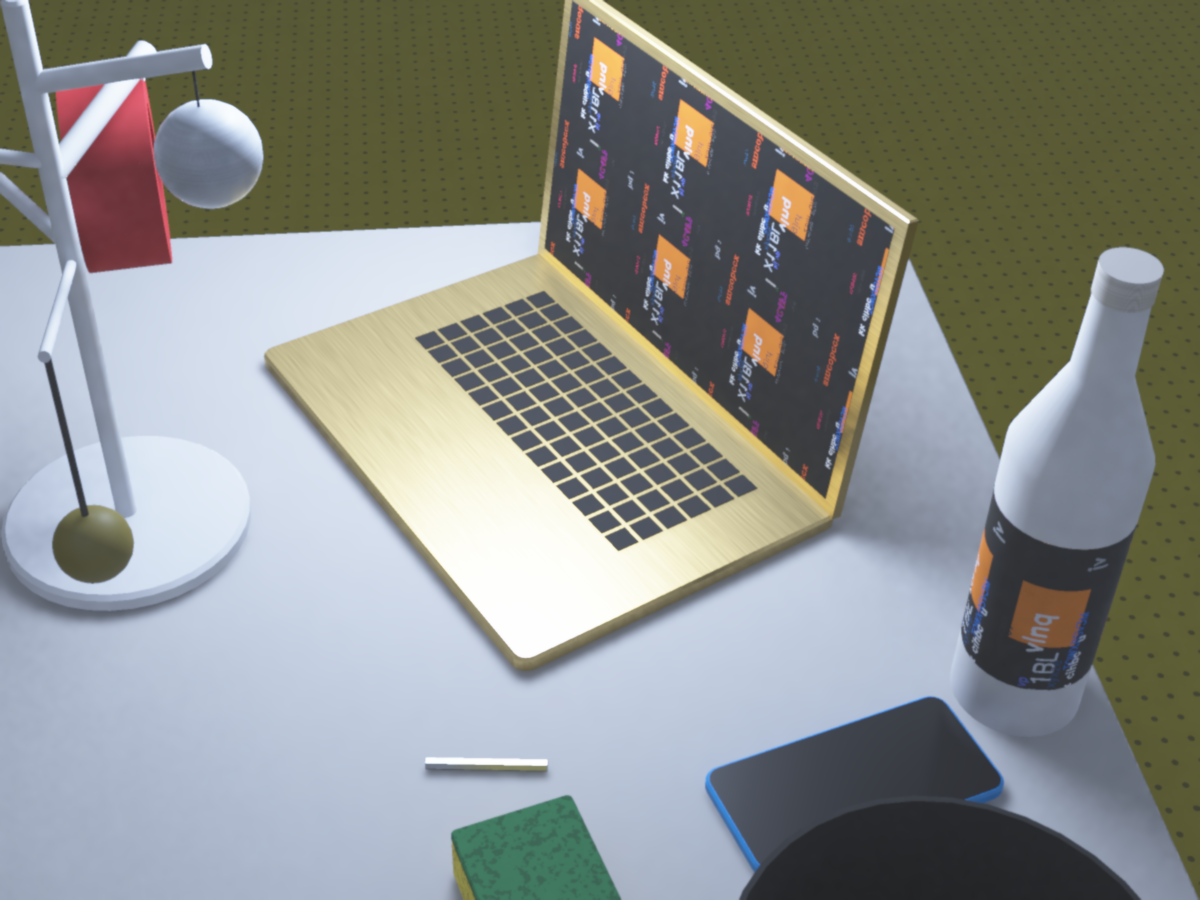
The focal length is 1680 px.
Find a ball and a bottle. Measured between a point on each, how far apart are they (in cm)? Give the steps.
Ball: pixel (93, 544), depth ≈ 82.8 cm
Bottle: pixel (1061, 518), depth ≈ 85.6 cm
Difference across the image ≈ 48.6 cm
Depth difference = 85.6 - 82.8 = 2.8 cm
Total distance = √(difference across the image² + depth difference²) = √(48.6² + 2.8²) = 48.7 cm
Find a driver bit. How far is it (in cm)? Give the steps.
Position in the image: (486, 764)
Edge pixels: (425, 763), (547, 765)
Size in pixels = √((547 - 425)² + (765 - 763)²) = 122 px
Actual size ≈ 6.8 cm
Depth = focal length · actual size / size in pixels = 1680 · 6.8 / 122 = 93.6 cm
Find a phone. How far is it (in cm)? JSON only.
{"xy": [850, 773], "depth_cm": 93.1}
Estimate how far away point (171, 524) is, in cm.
106.2
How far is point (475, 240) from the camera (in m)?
1.338
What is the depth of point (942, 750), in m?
0.945
